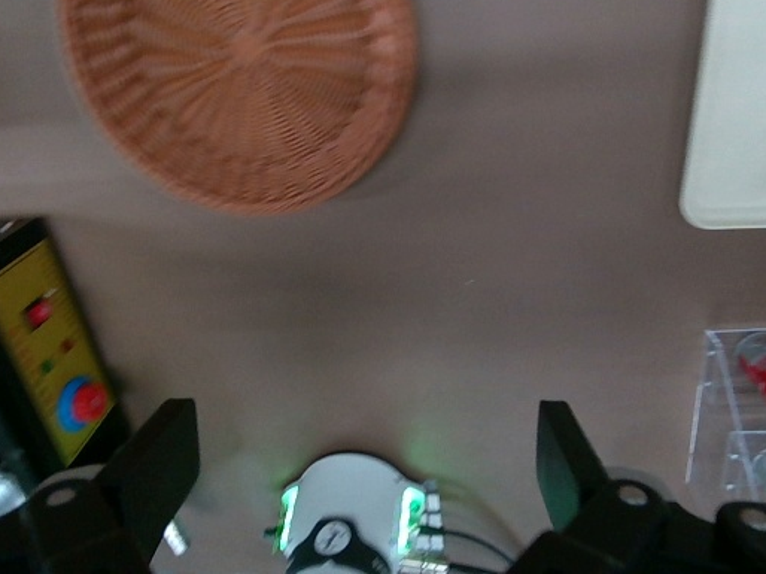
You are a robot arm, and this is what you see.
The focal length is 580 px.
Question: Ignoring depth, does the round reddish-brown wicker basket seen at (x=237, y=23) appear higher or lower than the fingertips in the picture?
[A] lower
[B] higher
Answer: [B]

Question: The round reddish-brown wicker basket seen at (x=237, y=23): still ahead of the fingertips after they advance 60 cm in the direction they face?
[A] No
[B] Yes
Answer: [A]

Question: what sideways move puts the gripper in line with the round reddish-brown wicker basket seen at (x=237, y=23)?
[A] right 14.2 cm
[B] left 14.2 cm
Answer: [B]

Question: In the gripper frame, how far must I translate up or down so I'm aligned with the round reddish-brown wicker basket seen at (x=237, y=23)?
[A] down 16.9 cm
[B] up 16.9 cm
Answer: [B]

